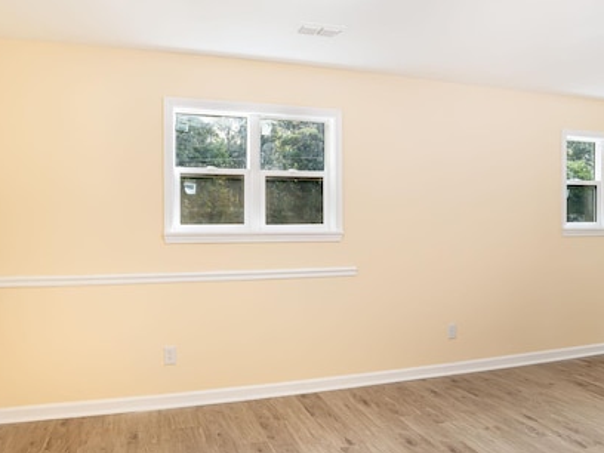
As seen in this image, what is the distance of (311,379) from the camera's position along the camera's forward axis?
3.13m

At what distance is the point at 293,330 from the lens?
121 inches

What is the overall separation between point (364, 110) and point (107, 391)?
9.44 feet

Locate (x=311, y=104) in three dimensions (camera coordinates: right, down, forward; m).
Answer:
(0.06, -0.97, 3.08)

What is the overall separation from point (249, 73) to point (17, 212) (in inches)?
74.8

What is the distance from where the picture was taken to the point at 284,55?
2.83 meters

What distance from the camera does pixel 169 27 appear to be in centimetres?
229

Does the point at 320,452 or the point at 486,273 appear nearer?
the point at 320,452

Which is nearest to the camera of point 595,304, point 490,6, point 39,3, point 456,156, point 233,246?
point 39,3

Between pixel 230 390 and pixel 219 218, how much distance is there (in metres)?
1.28

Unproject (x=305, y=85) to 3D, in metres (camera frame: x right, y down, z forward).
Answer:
(0.01, -1.12, 3.07)

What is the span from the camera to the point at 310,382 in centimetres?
312

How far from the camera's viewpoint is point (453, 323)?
12.0ft

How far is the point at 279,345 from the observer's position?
3.03m

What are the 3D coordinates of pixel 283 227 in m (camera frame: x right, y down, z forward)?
(-0.16, 0.00, 3.09)

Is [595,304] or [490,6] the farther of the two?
[595,304]

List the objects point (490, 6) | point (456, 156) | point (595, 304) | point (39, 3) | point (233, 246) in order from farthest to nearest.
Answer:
point (595, 304), point (456, 156), point (233, 246), point (490, 6), point (39, 3)

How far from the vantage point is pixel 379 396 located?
123 inches

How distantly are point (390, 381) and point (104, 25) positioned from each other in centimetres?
336

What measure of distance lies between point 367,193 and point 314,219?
19.4 inches

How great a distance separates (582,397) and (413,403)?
1312mm

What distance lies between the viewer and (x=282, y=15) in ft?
7.37
